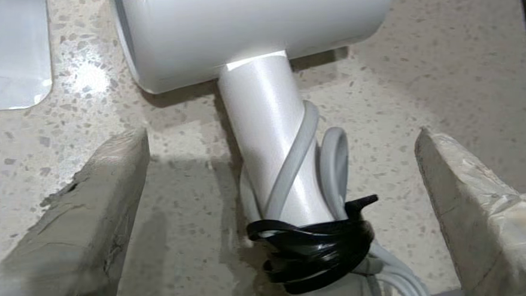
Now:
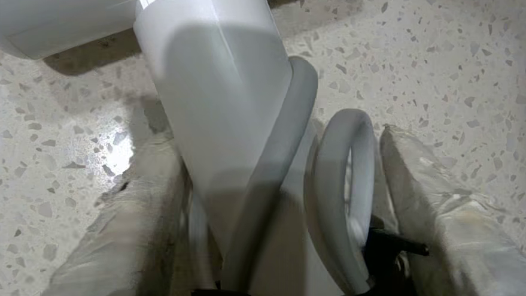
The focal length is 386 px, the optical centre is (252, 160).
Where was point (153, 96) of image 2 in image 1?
[207, 121]
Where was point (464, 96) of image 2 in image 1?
[399, 145]
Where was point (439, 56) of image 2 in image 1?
[384, 117]
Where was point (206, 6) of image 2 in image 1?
[260, 71]
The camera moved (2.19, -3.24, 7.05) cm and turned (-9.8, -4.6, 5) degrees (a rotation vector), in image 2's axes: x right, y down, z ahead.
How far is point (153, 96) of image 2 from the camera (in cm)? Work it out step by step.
Match in image 1: (207, 121)
Lens distortion: small
Without the rotation = (207, 121) rotated by (9.8, 4.6, -5) degrees = (231, 56)
Disparity in x = 231 - 153 = 78 px
Pixels from centre = 231 - 252 = -21 px
Depth = (focal length * move right - pixels from centre * move ahead) / disparity = (386 * 2.19 - (-21) * 7.05) / 78 = (845.34 - (-148.05)) / 78 = 993.39 / 78 = 12.7 cm
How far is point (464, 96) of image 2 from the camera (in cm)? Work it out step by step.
Match in image 1: (399, 145)
Lens distortion: small
Without the rotation = (399, 145) rotated by (9.8, 4.6, -5) degrees = (435, 61)
Disparity in y = 61 - 96 = -35 px
Pixels from centre = 61 - 160 = -99 px
Depth = (focal length * move down - pixels from centre * move ahead) / disparity = (386 * (-3.24) - (-99) * 7.05) / (-35) = (-1250.64 - (-697.95)) / (-35) = -552.69 / (-35) = 15.8 cm
